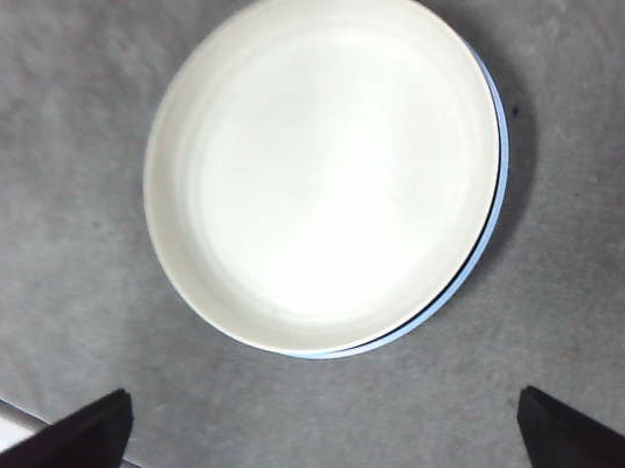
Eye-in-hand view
Robot, how far are your fingertips from the white plate located at column 323, row 169?
21.2 cm
